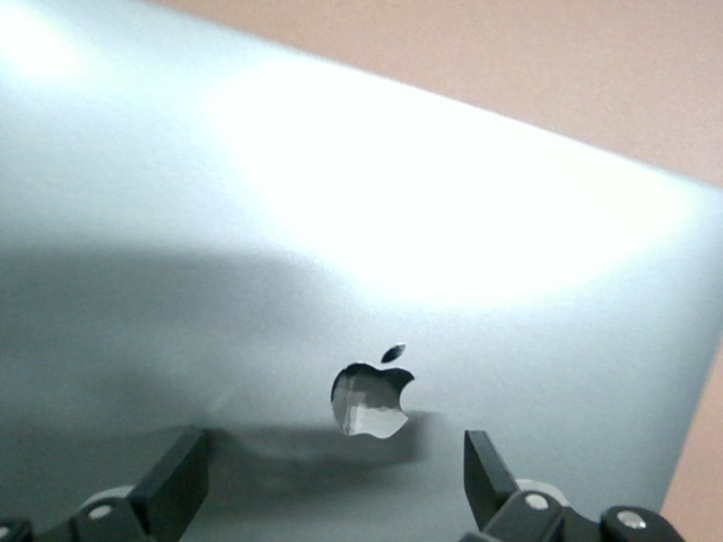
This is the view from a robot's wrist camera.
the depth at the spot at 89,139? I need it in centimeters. approximately 13.7 centimeters
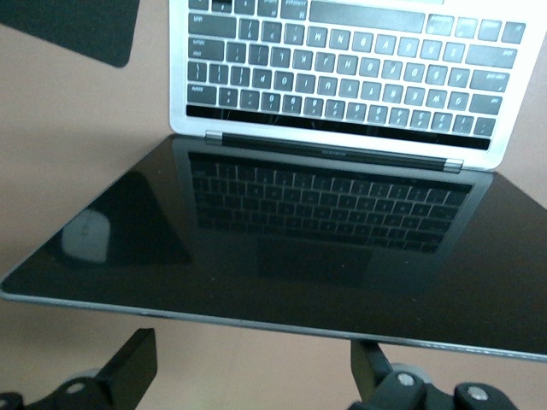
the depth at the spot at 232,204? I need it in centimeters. approximately 20.8 centimeters
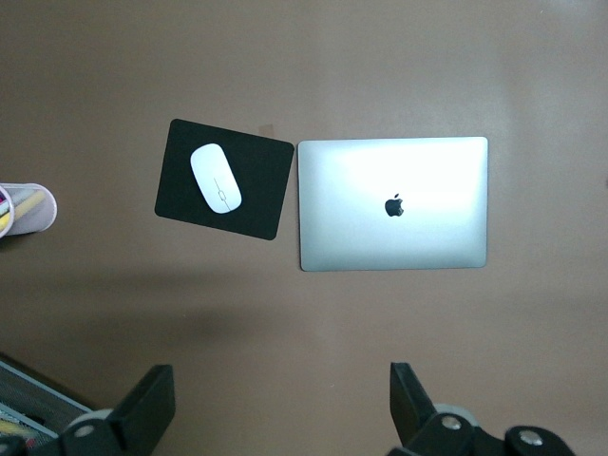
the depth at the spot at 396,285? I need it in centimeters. approximately 61.1 centimeters
